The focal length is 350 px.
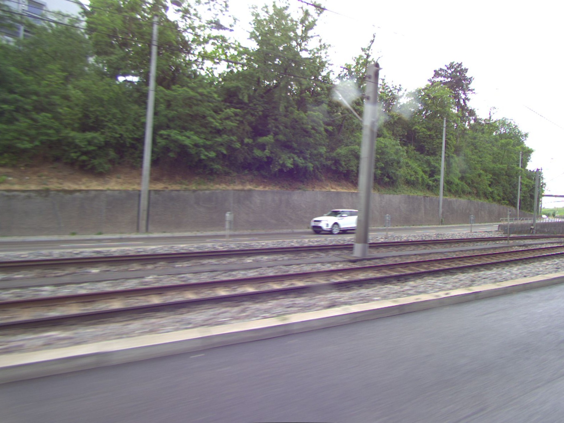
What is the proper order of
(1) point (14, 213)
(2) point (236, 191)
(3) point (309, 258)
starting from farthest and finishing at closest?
(2) point (236, 191) → (1) point (14, 213) → (3) point (309, 258)

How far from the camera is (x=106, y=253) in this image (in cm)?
1088

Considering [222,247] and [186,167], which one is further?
[186,167]

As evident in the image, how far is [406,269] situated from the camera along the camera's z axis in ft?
28.8

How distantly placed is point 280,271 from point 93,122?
17535 millimetres

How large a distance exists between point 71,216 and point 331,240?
1290 centimetres

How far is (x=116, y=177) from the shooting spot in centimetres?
2034

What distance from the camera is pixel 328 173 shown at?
30437 millimetres

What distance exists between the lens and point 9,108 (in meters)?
18.7

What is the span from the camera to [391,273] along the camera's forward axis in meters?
8.49

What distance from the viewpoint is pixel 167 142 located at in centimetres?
2134

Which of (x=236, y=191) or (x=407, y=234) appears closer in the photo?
(x=407, y=234)

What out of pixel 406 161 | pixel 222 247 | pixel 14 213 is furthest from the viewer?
pixel 406 161

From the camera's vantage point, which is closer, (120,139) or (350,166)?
(120,139)

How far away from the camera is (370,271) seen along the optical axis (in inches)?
373

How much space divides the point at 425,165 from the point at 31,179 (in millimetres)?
38359

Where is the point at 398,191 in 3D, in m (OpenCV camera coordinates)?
(11.50, -1.93, 33.84)

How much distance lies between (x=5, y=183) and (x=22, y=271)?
12.2 metres

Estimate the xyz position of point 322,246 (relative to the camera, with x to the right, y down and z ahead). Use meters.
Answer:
(1.46, 1.19, 12.34)

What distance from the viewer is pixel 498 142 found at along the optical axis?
58.0 metres

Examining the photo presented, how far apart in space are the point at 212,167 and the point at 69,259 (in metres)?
15.9

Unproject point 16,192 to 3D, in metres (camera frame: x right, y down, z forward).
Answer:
(-12.31, -0.84, 16.52)

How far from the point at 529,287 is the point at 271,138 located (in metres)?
19.2
